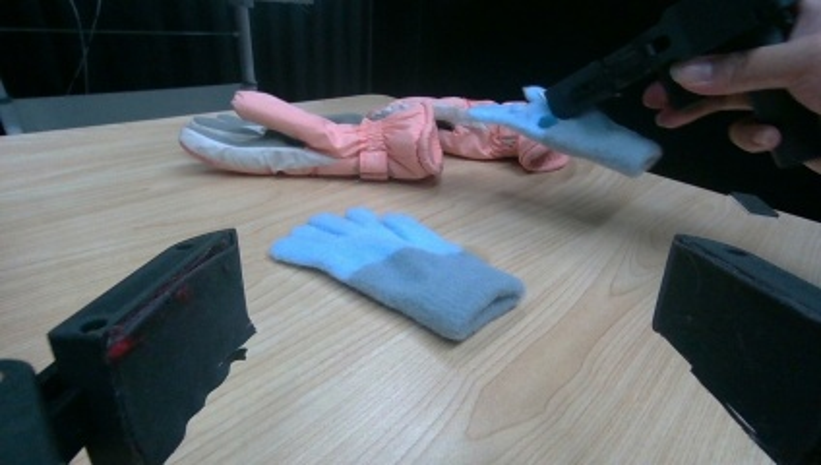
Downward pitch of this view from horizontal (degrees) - 29 deg
